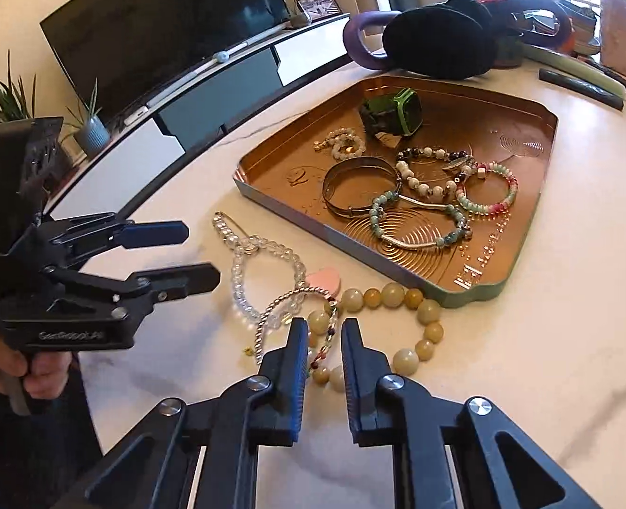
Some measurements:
Between the tray @ (489, 254) and the point at (520, 293), the distance is 3.1 cm.
Between the point at (176, 116) and the point at (492, 425), the distance is 122.8 cm.
The direct distance between the point at (326, 442) and the point at (199, 149) works out to 122.1 cm.
